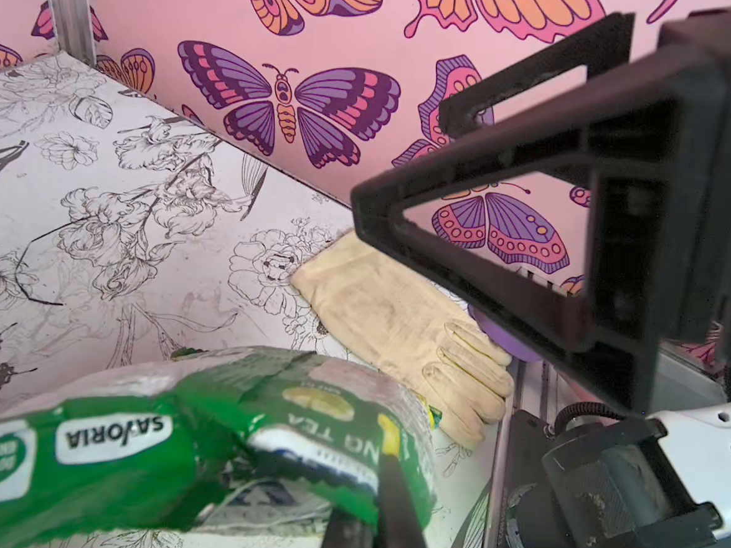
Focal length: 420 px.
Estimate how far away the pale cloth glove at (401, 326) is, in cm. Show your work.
True span ≈ 24.7 cm
Edges: (318, 254), (503, 413)
Span in the image = √((503 - 318)² + (413 - 254)²) = 244 px
Depth = focal length · true span / span in the image = 420 · 24.7 / 244 = 42.5 cm
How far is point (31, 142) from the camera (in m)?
0.470
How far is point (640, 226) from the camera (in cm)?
7.8
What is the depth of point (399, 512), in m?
0.074
